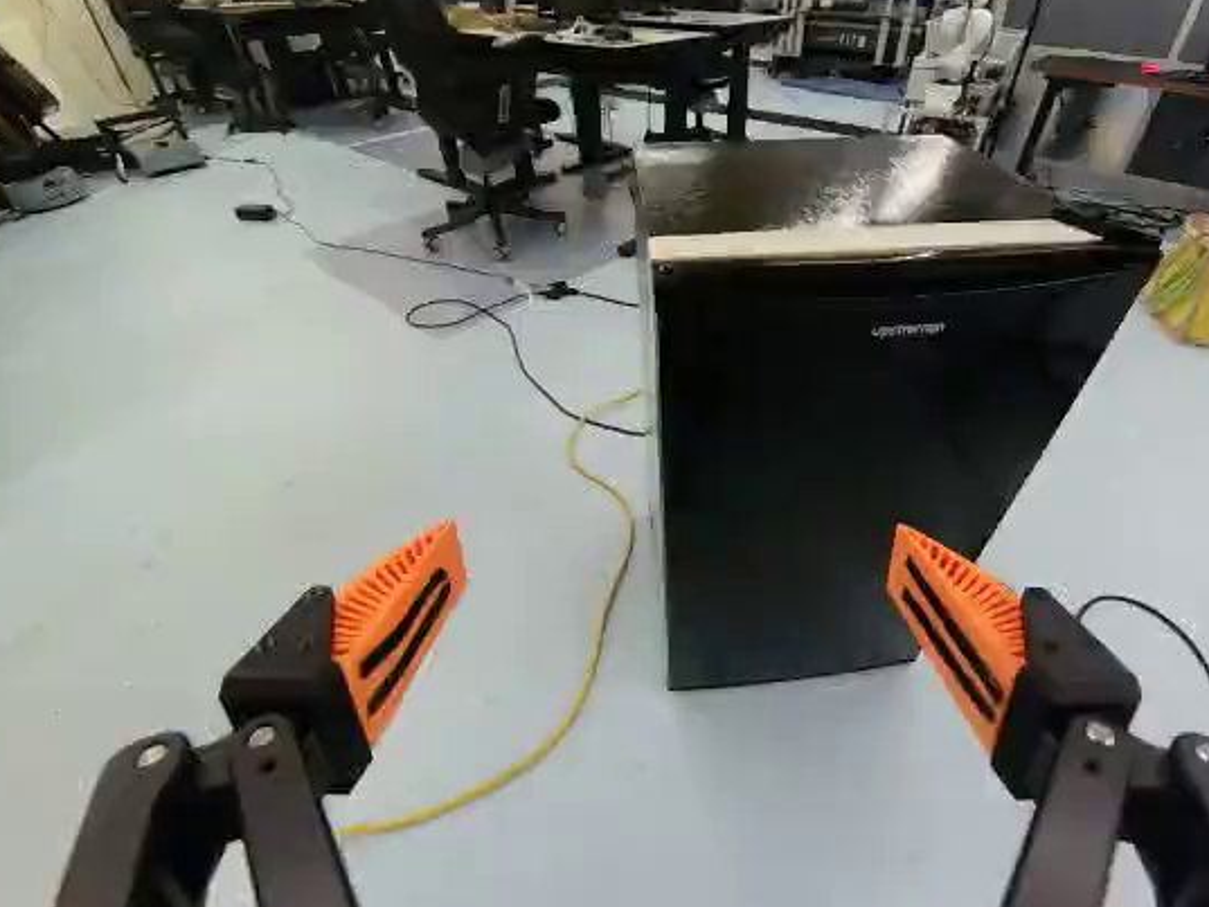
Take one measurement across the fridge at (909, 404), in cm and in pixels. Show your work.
True size ≈ 46.1 cm
Endpoints: (653, 420), (1077, 394)
Size in the image = √((1077 − 653)² + (420 − 394)²) = 425 px
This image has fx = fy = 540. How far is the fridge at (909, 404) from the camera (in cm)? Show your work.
Distance from the camera = focal length × true size ÷ size in the image = 540 × 46.1 ÷ 425 = 58.6 cm
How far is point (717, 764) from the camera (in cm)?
86.5
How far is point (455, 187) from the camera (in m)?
2.956
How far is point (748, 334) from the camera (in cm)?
48.3
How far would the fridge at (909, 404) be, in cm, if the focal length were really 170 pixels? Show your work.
Distance from the camera = focal length × true size ÷ size in the image = 170 × 46.1 ÷ 425 = 18.4 cm
